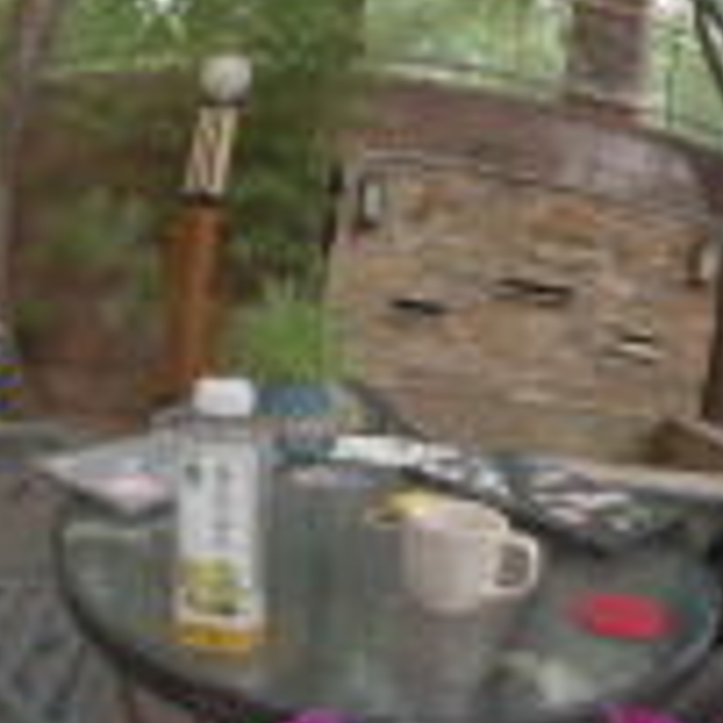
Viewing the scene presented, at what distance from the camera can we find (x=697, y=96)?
353.7cm

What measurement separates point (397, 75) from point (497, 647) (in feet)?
12.024

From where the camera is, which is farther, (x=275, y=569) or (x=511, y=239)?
(x=511, y=239)

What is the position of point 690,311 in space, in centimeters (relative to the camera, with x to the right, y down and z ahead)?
(211.0, -39.3, 368.5)

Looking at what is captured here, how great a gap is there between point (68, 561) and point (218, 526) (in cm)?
22.9

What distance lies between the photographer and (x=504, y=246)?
3645 millimetres

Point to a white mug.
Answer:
(461, 554)

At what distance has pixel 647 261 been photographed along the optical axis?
365.3 centimetres

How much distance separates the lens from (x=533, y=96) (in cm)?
354.5

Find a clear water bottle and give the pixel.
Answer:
[218, 511]

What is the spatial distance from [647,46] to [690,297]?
69.64 inches

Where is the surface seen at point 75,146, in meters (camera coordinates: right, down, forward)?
(-1.651, -1.253, 3.095)

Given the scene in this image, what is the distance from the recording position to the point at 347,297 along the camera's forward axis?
3668 mm

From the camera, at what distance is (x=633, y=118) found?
355.3 centimetres

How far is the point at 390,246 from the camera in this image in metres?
3.642

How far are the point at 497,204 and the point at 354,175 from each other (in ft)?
2.827

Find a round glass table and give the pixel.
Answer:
(361, 654)

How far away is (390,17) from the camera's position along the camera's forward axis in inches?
136.55

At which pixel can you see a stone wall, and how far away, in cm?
(554, 275), 366.3 cm

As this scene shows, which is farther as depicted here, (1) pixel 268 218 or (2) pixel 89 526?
(1) pixel 268 218

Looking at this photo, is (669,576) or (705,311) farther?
(705,311)
